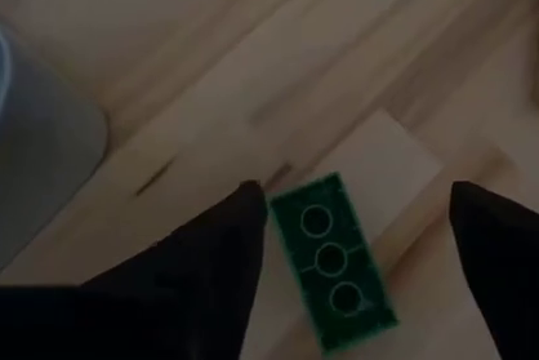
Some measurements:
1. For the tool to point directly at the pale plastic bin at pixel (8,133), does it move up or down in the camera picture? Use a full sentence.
Judging by the wrist camera, the tool tip reaches alignment with the pale plastic bin by moving up.
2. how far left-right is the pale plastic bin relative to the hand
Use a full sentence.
Lining my fingers up with the pale plastic bin takes a sideways move of 10.4 cm left.
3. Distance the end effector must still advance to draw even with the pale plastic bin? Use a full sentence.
The gripper's remaining advance to be level with the pale plastic bin is 1.8 cm.
